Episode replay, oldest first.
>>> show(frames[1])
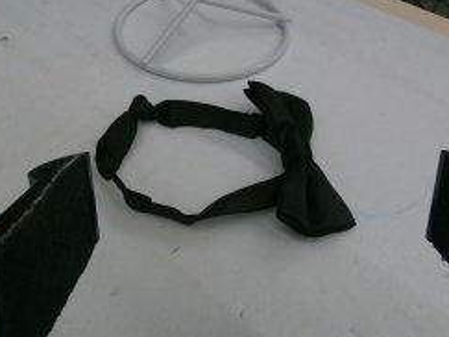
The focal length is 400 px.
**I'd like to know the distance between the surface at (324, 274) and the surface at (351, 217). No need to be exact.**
3 cm

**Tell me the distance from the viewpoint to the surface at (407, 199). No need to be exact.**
22 cm

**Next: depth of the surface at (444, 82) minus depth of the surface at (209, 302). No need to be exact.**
10 cm

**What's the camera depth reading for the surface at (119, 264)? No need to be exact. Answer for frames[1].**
19 cm

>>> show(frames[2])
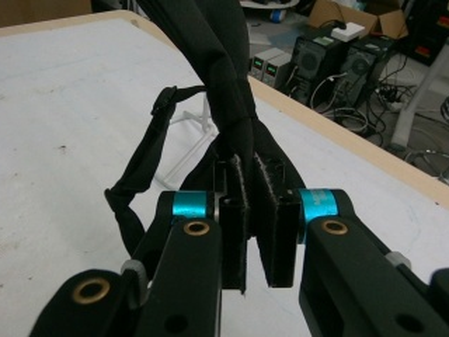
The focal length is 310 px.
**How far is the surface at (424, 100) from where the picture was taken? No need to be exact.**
186 cm

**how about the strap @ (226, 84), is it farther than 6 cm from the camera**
yes

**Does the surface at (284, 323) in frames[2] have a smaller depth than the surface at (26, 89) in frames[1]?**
yes

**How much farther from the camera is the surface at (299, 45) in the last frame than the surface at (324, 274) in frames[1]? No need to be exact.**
129 cm

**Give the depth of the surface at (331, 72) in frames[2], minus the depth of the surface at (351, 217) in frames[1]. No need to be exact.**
136 cm

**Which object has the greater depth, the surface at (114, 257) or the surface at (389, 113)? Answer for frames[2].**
the surface at (389, 113)

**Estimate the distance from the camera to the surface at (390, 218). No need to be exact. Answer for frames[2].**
29 cm

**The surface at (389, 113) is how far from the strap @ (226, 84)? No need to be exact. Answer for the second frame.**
191 cm

